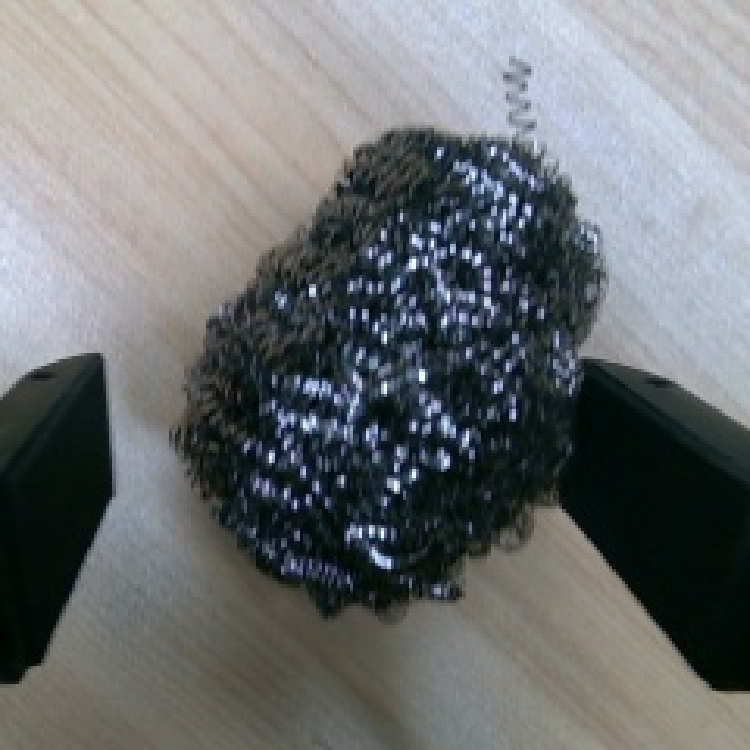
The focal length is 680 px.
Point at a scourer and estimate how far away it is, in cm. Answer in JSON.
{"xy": [370, 435], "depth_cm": 8.1}
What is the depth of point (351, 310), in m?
0.079
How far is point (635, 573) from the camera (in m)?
0.082
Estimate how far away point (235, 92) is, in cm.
11.9
